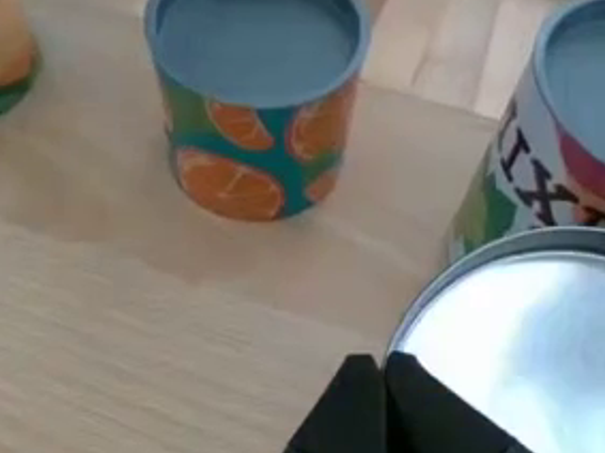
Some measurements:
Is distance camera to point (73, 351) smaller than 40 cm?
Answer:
yes
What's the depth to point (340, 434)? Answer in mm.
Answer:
It's about 76 mm away.
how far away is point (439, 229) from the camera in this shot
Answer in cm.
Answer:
The depth is 23.8 cm.
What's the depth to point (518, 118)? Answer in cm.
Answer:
17.6 cm, roughly.
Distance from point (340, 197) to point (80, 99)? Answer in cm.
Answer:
About 10.2 cm apart.
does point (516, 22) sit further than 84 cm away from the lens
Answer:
no
